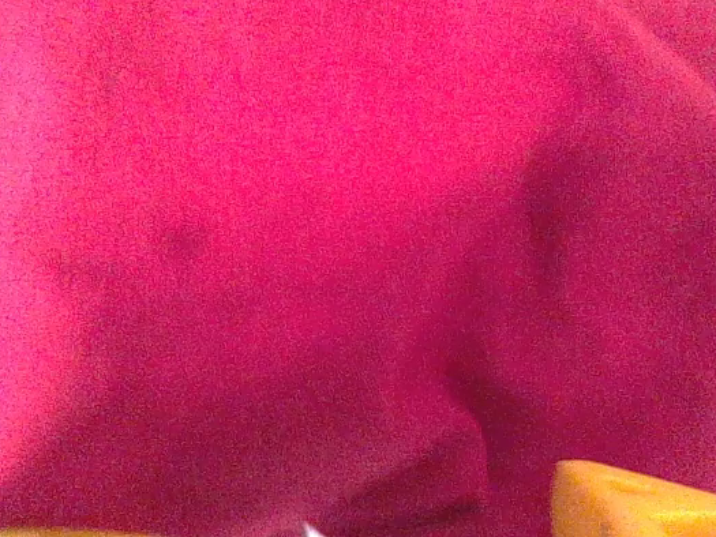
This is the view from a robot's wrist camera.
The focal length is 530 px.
Input: How much is the distance from the spot at pixel column 319, row 285 to the shirt at pixel column 349, row 271 (centimetres)?
Output: About 0.5 centimetres.
Input: So how far away from us is the spot at pixel column 222, row 214 in this picture (centimetres)?
Output: About 8.1 centimetres.
Input: Looking at this photo, what's the depth of the shirt at pixel column 349, row 271 (centimetres)?
Output: About 8.5 centimetres.
